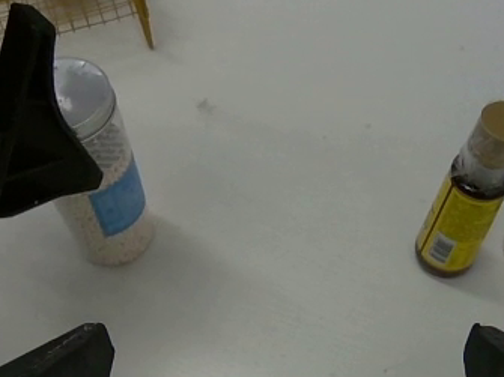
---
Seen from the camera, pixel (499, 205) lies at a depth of 13.6 in.
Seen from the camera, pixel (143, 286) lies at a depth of 17.0 in.
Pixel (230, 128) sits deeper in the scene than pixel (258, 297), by 3.5 in.
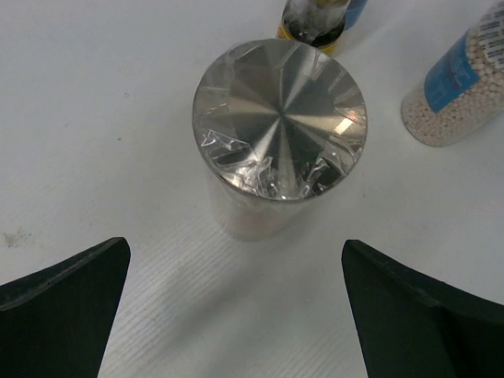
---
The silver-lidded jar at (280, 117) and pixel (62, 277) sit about 3.6 in from each other.
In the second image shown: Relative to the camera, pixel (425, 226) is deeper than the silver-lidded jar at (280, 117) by 6.0 in.
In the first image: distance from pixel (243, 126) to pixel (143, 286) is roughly 6.4 in
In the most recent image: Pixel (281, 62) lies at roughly 5.6 in from the camera.
